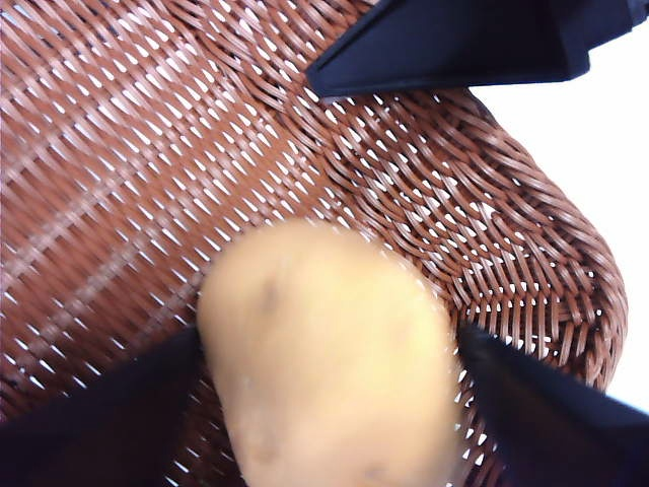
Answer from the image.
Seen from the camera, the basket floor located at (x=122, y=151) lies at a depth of 16 cm.
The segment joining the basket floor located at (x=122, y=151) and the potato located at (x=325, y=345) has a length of 11 cm.
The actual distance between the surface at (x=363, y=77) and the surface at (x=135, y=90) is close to 8 cm.
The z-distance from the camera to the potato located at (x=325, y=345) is 11 cm.
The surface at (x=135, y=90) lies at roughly 17 cm from the camera.
